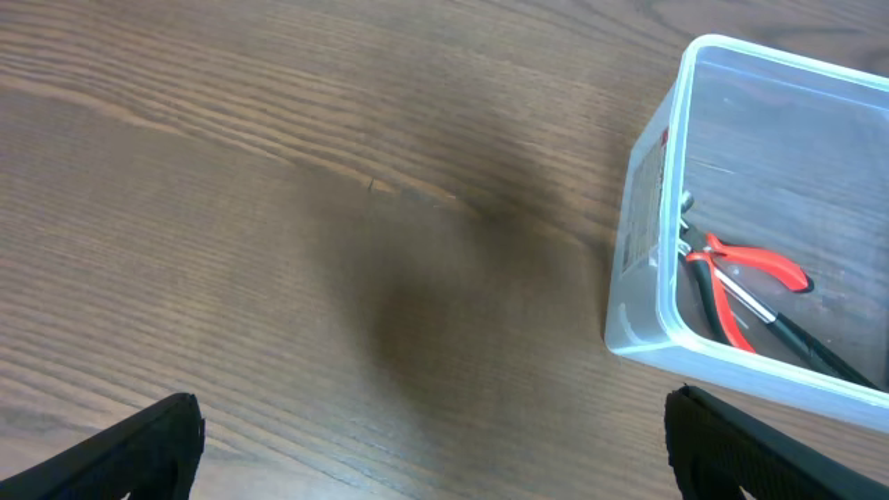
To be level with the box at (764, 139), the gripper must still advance 10 in.
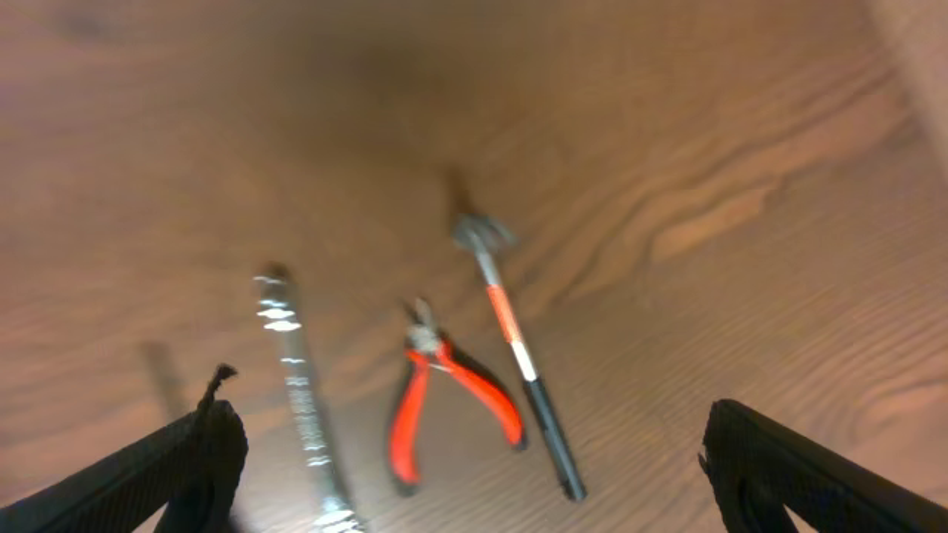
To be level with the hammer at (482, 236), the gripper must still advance 8 in.
